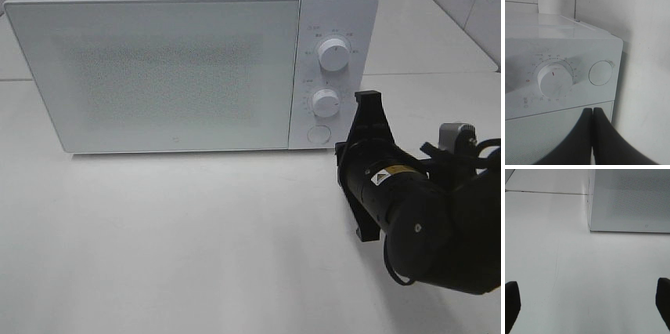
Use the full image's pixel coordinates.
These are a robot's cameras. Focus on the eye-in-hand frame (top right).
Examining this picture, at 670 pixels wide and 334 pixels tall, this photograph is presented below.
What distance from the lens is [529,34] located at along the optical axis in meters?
0.192

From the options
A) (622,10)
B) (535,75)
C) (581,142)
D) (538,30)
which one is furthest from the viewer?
(622,10)

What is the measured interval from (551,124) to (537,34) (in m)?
0.114

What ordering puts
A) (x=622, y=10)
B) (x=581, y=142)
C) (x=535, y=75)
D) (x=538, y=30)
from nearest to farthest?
(x=581, y=142) → (x=535, y=75) → (x=538, y=30) → (x=622, y=10)

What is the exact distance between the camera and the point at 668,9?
0.570 ft

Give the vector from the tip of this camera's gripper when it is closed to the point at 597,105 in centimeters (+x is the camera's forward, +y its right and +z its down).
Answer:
(12.5, 1.2, 0.7)

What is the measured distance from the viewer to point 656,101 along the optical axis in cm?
20.2

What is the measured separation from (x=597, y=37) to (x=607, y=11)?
3.81 inches

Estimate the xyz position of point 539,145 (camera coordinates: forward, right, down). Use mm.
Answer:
(236, -64, 84)

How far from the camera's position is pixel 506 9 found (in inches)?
31.61

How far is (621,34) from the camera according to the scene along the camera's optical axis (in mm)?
253

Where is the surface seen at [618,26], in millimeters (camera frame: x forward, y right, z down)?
(257, 48, -85)

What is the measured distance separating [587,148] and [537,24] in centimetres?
23.3

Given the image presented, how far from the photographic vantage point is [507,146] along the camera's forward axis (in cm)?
21.8

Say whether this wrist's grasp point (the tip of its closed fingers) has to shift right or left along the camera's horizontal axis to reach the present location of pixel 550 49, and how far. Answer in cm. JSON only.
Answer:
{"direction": "left", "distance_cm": 4.3}

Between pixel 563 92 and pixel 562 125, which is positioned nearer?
pixel 563 92

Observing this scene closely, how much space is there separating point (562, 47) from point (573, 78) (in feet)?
0.136

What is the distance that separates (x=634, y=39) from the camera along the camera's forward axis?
22.7cm

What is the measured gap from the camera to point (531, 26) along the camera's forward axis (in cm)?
24.3

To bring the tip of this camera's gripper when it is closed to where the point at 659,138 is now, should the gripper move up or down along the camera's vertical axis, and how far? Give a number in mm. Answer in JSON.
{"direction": "down", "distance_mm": 38}

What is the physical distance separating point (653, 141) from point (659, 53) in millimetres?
107

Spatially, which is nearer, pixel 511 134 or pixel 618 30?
pixel 511 134

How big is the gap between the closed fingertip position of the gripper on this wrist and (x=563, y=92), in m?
0.083

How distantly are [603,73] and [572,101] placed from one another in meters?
0.056

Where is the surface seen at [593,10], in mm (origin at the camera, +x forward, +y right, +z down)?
(333, 11, -141)

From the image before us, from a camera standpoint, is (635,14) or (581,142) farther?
(635,14)

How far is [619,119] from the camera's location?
28.1cm
